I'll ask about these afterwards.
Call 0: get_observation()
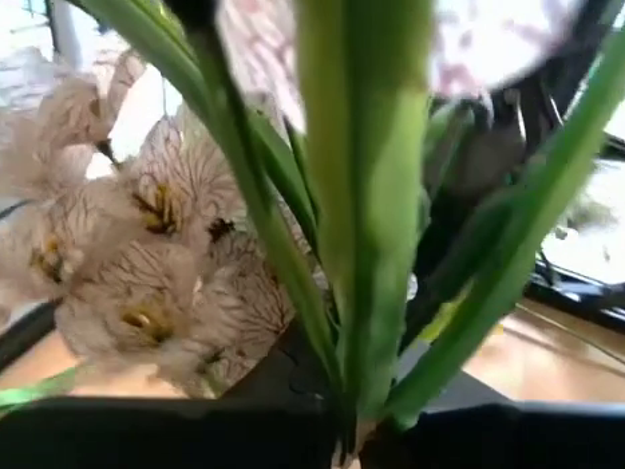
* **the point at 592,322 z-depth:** 51 cm
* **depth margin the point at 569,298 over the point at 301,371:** 44 cm
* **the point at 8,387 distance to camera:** 32 cm
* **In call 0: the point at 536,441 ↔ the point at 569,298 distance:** 54 cm
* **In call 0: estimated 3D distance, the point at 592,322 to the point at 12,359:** 59 cm
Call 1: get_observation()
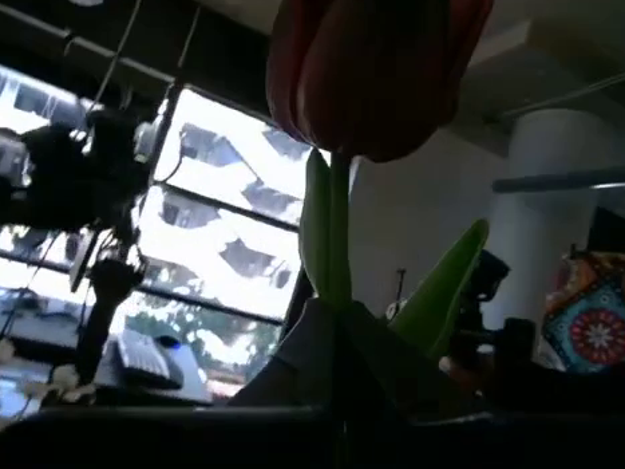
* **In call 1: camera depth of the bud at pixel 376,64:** 10 cm
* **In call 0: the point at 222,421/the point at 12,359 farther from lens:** the point at 12,359
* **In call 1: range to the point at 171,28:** 281 cm
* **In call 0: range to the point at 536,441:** 4 cm
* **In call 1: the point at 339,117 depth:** 11 cm
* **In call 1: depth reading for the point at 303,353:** 7 cm
